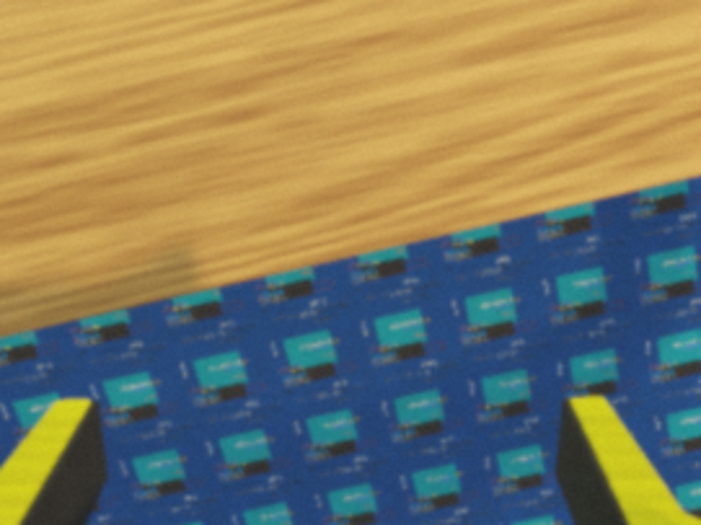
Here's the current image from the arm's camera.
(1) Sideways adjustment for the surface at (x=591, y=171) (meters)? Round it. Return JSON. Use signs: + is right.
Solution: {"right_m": 0.12}
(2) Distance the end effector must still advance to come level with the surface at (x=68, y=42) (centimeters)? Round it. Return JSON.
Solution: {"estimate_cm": 23}
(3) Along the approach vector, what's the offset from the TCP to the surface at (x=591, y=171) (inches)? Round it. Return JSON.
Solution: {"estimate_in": 9}
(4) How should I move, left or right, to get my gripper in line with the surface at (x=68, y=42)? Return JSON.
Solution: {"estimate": "left"}
